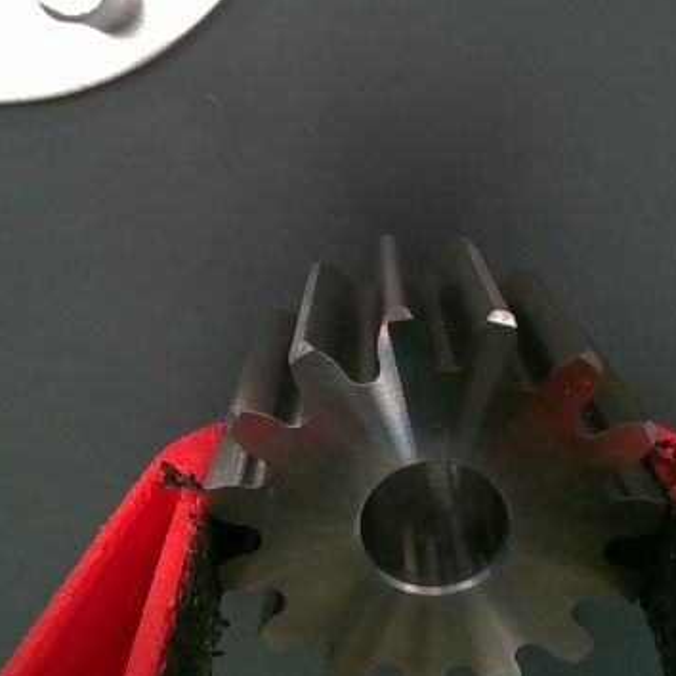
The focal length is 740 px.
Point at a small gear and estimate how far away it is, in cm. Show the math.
Pixel: (432, 451)
Edge pixels: (232, 405), (625, 536)
Size in the image = √((625 − 232)² + (536 − 405)²) = 414 px
Actual size ≈ 4.4 cm
Depth = focal length × actual size / size in the image = 740 × 4.4 / 414 = 7.9 cm
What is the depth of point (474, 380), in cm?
7.2
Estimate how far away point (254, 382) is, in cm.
7.9
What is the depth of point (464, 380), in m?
0.072
